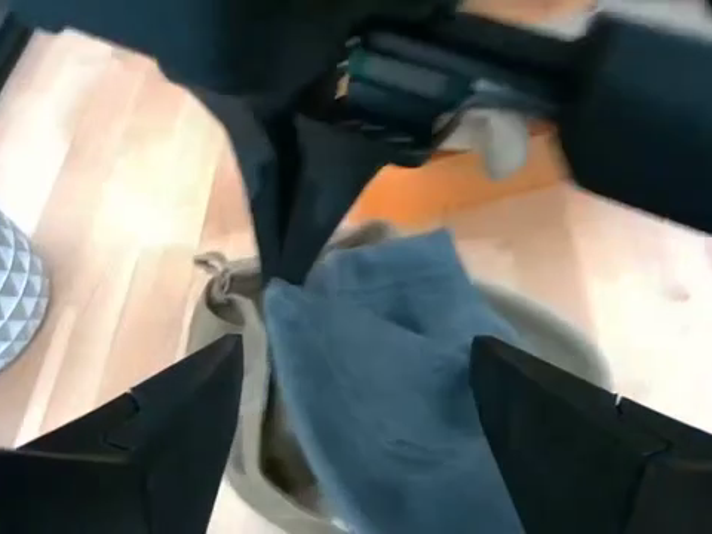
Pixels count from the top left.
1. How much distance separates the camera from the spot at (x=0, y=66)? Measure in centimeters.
47.2 centimetres
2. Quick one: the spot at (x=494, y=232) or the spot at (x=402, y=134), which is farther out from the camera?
The spot at (x=494, y=232)
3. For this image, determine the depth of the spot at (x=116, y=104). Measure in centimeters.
45.8 centimetres
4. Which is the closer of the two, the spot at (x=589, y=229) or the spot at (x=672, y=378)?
The spot at (x=672, y=378)
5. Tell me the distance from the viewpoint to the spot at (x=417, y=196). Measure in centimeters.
36.1 centimetres
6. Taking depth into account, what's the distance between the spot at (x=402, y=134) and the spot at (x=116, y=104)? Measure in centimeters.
44.4 centimetres
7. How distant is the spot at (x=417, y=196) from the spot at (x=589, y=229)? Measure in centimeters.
13.7 centimetres
